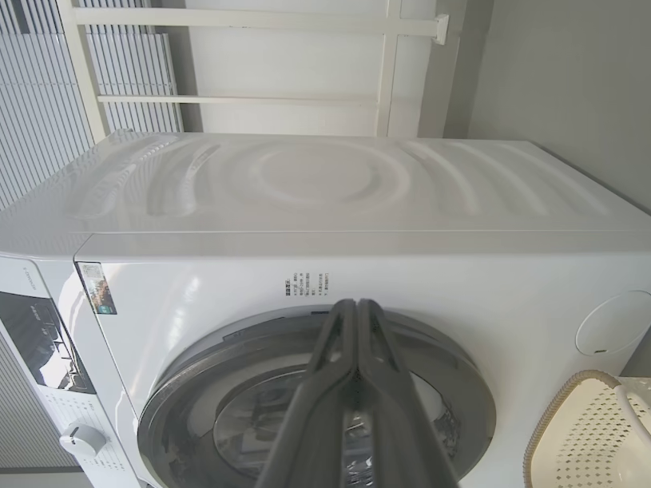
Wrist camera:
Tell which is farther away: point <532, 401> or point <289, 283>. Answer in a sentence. That would be point <532, 401>.
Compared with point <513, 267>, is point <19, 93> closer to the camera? no
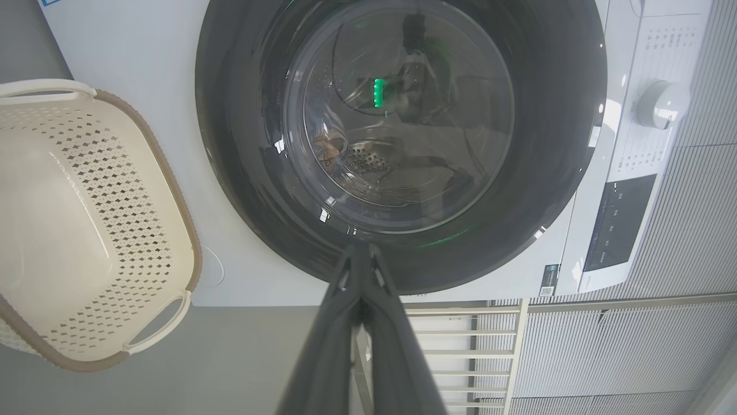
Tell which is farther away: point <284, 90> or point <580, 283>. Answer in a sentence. That would be point <580, 283>.
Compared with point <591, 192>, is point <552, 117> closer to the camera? yes
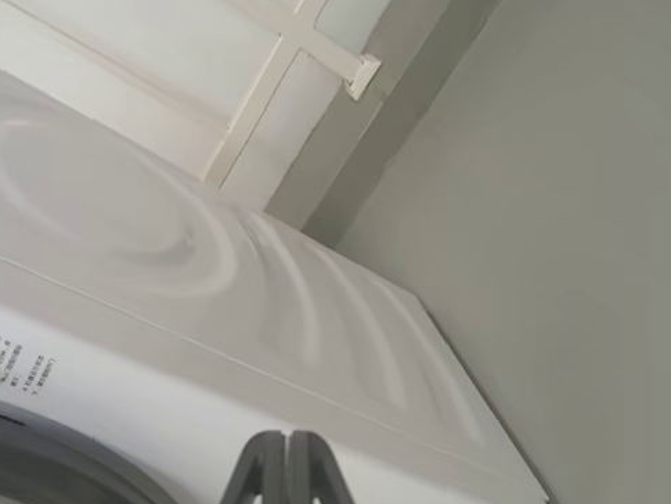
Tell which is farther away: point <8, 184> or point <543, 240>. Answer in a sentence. That would be point <543, 240>.
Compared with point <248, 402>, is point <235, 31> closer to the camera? no
